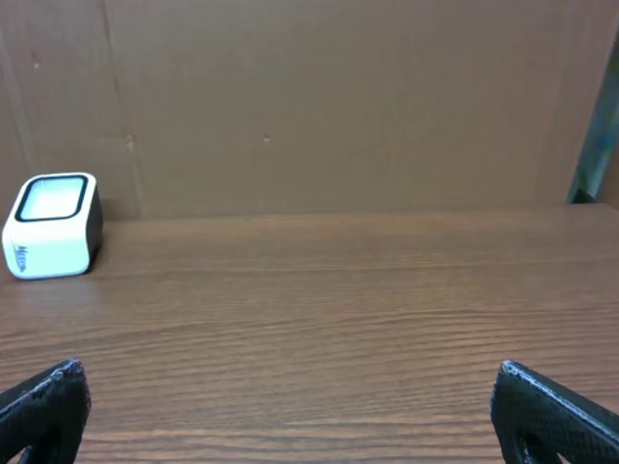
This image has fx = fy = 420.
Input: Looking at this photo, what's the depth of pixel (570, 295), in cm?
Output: 45.0 cm
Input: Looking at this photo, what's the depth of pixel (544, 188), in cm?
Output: 66.2 cm
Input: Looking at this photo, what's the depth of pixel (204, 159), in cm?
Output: 58.9 cm
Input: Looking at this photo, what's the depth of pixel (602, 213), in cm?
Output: 65.1 cm
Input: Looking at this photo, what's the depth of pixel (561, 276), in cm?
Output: 48.4 cm
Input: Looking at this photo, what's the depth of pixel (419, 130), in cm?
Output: 60.1 cm
